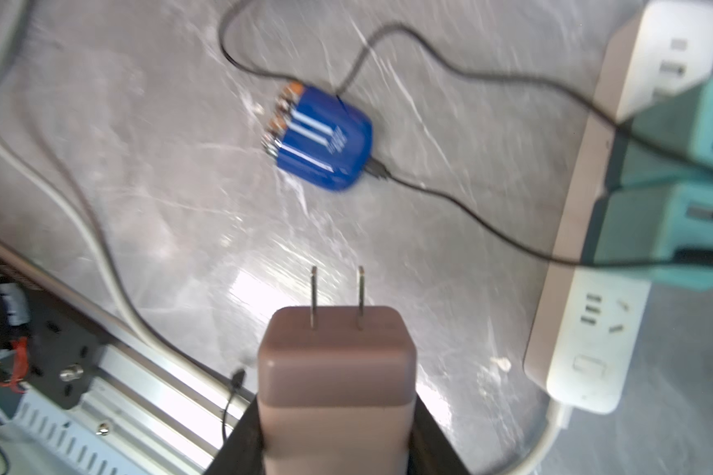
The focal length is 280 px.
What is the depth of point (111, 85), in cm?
23.2
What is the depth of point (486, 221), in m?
0.193
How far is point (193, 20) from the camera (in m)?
0.221
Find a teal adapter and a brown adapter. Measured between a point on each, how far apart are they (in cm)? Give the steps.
Teal adapter: pixel (656, 220), depth ≈ 12.1 cm
Brown adapter: pixel (335, 355), depth ≈ 6.8 cm
Offset in the image plane ≈ 14.5 cm
Depth offset = 12.1 - 6.8 = 5.3 cm
Distance = sqrt(offset in the image plane^2 + depth offset^2) = sqrt(14.5^2 + 5.3^2) = 15.4 cm
